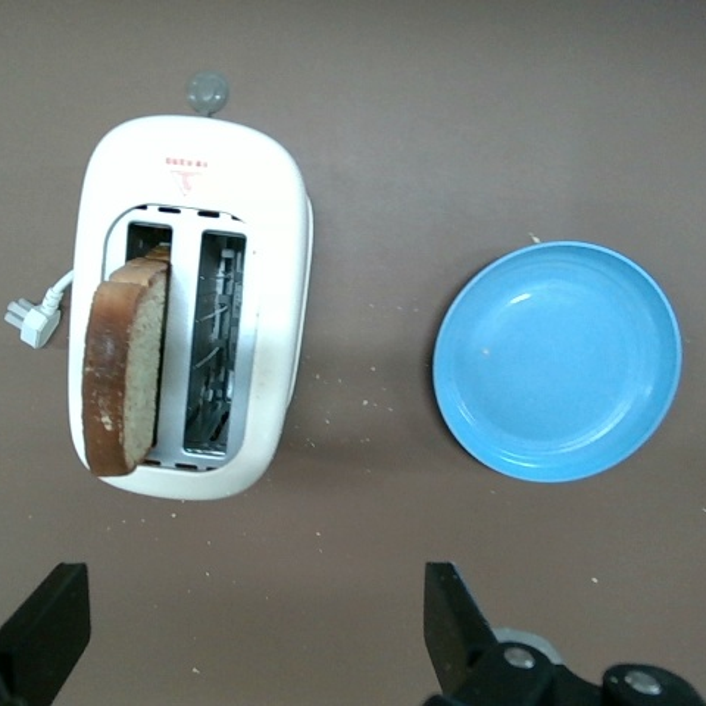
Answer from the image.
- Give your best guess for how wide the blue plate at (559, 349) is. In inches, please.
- It's about 7.8 in across.
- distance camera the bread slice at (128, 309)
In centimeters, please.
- I'd estimate 25.5 cm.
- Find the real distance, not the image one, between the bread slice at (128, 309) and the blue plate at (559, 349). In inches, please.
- They're about 14.5 in apart.
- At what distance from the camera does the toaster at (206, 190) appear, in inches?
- 12.1 in or so.
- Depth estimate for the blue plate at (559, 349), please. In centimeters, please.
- The depth is 47.5 cm.
